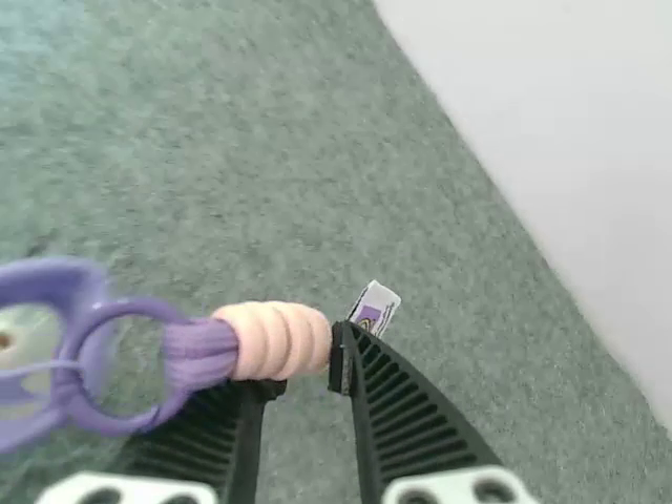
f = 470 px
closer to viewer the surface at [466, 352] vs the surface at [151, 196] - the surface at [151, 196]
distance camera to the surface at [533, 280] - 15.9 inches
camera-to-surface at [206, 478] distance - 2.9 inches
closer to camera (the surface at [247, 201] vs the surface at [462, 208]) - the surface at [247, 201]
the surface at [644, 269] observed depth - 14.1 inches
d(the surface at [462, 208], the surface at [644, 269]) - 5.6 inches
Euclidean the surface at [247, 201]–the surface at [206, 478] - 9.9 inches
